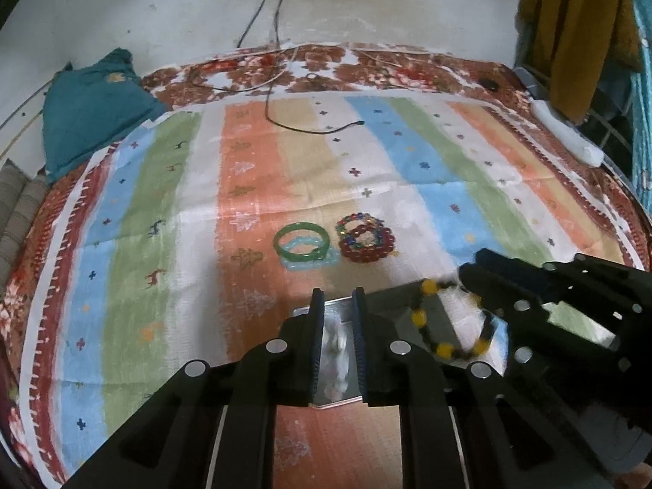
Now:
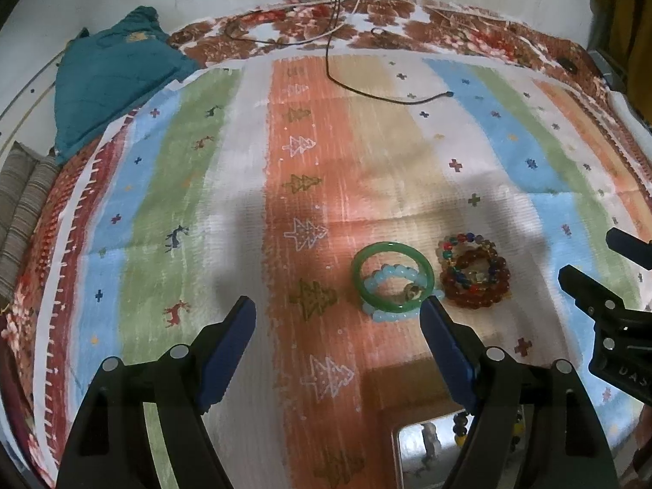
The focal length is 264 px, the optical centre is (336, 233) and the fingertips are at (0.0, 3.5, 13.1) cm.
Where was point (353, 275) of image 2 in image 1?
[275, 243]
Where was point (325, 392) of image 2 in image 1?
[253, 312]
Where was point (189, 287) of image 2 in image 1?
[165, 259]
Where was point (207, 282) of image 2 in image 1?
[177, 254]
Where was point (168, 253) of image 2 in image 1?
[149, 238]
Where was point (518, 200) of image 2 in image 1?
[404, 189]
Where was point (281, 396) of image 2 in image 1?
[224, 318]
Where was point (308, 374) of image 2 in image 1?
[242, 300]
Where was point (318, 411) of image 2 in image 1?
[248, 325]
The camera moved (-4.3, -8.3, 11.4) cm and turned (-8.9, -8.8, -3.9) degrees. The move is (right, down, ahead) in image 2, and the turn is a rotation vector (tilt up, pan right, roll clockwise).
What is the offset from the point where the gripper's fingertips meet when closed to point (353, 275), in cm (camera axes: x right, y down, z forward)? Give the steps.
Same point in image 1: (275, 243)
Lens distortion: small
With the camera's turn undone = (275, 243) rotated by (8.9, 8.8, 3.9) degrees = (317, 199)
Shift in y = 199 - 275 = -76 px
Pixels from centre = 199 - 233 = -34 px
Depth = (focal length * move down - pixels from centre * move ahead) / shift = (264 * (-8.3) - (-34) * 11.4) / (-76) = (-2191.2 - (-387.6)) / (-76) = -1803.6 / (-76) = 23.7 cm
Right of the camera = (x - centre x) * depth / focal length = (353 - 336) * 23.7 / 264 = 1.5 cm
Down from the camera = (y - centre y) * depth / focal length = (275 - 233) * 23.7 / 264 = 3.8 cm
From the fingertips = (right, down, depth) - fingertips = (1.5, 3.8, 23.7) - (0.0, 3.5, 13.1) = (1.5, 0.3, 10.6) cm
Between the fingers? no
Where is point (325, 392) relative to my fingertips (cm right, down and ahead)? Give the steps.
Same point in image 1: (253, 312)
Lens distortion: too large to triangulate
Estimated depth: about 18.0 cm
Right of the camera: about -0.9 cm
Down from the camera: about 12.5 cm
From the fingertips = (right, down, depth) - fingertips = (-0.9, 12.5, 18.0) - (0.0, 3.5, 13.1) = (-0.9, 9.0, 4.9) cm
Between the fingers? no
